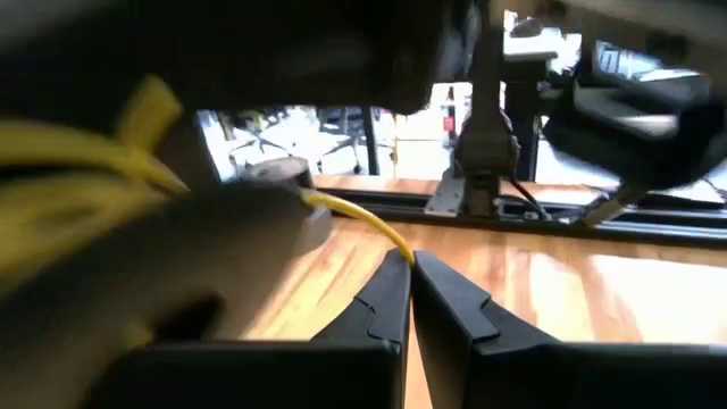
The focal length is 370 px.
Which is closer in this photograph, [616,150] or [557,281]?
[616,150]

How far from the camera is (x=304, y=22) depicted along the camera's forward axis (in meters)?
0.067

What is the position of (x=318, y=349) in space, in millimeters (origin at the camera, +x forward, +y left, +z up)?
(36, 5, -14)

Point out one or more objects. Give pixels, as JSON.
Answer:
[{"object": "thin yellow cord", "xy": [362, 213]}]

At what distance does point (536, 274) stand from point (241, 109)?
0.498 meters

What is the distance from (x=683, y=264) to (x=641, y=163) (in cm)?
52.7

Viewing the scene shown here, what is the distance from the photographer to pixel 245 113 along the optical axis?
7.1cm

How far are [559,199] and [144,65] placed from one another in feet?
2.231

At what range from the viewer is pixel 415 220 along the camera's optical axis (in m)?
0.638

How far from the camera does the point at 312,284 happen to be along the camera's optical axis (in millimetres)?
515

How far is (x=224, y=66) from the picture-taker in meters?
0.062

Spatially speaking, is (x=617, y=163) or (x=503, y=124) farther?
(x=503, y=124)

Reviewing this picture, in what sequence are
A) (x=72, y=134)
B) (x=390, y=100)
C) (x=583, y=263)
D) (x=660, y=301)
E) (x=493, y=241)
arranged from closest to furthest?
(x=72, y=134), (x=390, y=100), (x=660, y=301), (x=583, y=263), (x=493, y=241)

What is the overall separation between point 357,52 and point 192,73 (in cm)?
3.4

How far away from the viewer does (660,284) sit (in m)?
0.446

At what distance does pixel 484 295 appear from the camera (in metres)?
0.073

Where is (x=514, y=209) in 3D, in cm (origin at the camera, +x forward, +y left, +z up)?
(61.0, -24.5, -0.2)

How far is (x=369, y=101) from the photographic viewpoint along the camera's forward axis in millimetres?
87
